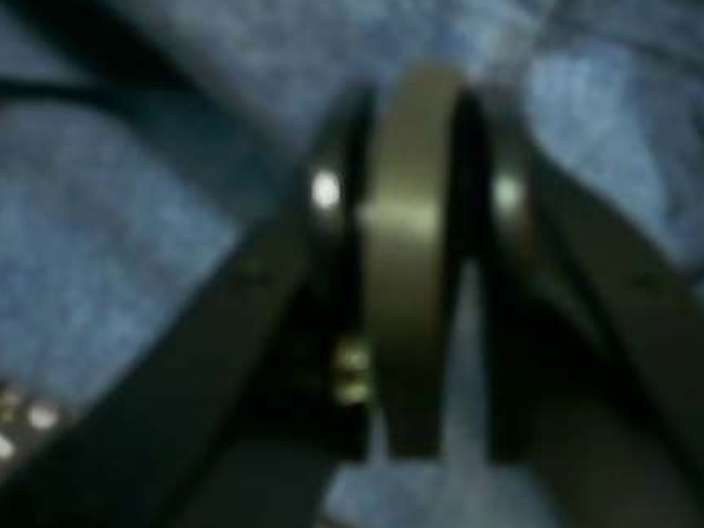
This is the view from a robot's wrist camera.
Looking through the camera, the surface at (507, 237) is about 0.089 meters away.
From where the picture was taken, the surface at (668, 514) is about 0.066 meters away.
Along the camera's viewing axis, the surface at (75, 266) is 0.159 meters out.
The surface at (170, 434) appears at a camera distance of 0.066 meters.
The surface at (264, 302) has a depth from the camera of 0.082 meters.
